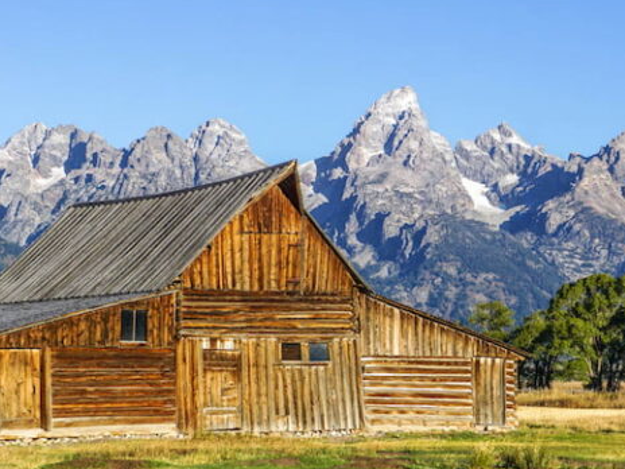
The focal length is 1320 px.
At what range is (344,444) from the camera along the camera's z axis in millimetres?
38997

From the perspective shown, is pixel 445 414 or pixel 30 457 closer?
pixel 30 457

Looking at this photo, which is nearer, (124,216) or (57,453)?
(57,453)

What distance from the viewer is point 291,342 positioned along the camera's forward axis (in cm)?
4614

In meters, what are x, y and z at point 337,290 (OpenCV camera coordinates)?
(0.90, 2.01, 47.40)

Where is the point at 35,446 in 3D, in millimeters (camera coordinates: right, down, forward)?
(-7792, 5974, 37219)

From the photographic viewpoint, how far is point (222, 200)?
48365 mm

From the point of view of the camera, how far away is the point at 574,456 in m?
33.5

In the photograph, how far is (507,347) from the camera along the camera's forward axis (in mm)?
49308

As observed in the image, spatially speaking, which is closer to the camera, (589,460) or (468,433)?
(589,460)

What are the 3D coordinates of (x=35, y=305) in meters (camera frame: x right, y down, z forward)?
(-10.29, 2.63, 49.13)

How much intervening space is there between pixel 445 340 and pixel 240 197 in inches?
367

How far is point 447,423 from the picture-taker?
4831cm

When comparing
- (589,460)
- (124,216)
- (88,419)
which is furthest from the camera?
(124,216)

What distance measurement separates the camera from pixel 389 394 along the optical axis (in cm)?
4769

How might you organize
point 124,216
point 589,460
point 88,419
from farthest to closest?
1. point 124,216
2. point 88,419
3. point 589,460

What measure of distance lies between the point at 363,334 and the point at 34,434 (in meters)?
12.9

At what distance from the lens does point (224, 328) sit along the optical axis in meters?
44.8

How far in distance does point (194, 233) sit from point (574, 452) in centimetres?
1719

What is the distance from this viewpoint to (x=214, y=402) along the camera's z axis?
44.0 meters

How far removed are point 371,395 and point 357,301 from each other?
342 cm

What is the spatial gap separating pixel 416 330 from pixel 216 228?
872 centimetres

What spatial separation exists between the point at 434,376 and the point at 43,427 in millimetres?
15165
